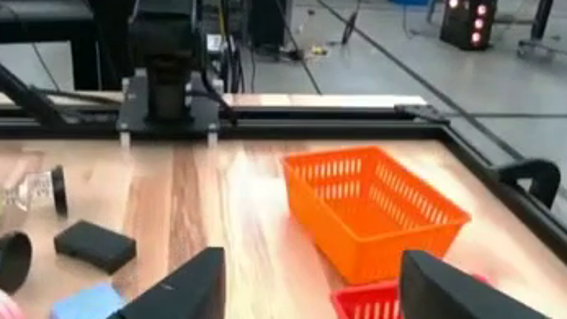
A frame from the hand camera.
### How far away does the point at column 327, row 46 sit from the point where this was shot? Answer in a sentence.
The camera sees the point at column 327, row 46 at a depth of 4463 millimetres.

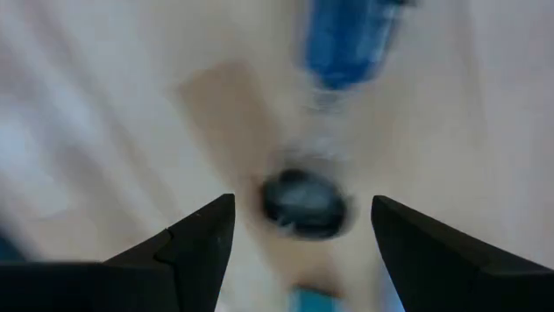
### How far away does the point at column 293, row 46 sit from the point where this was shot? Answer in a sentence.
The camera sees the point at column 293, row 46 at a depth of 128 millimetres.

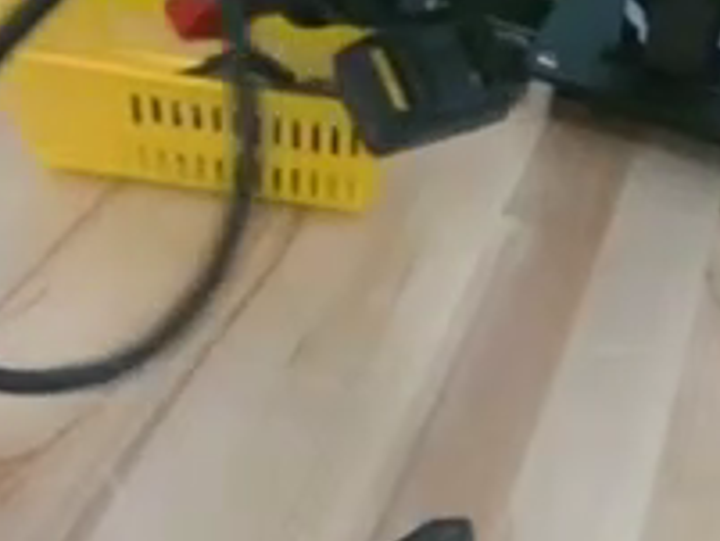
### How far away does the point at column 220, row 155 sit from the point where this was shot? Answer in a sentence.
The camera sees the point at column 220, row 155 at a depth of 463 millimetres.

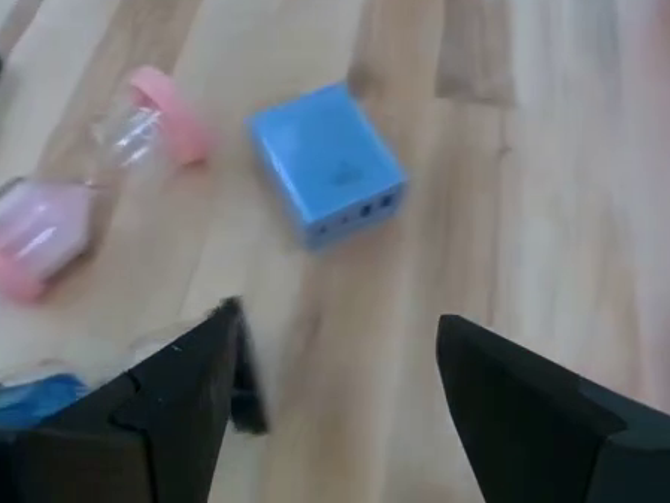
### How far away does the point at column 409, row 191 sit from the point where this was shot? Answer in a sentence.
The camera sees the point at column 409, row 191 at a depth of 216 millimetres.

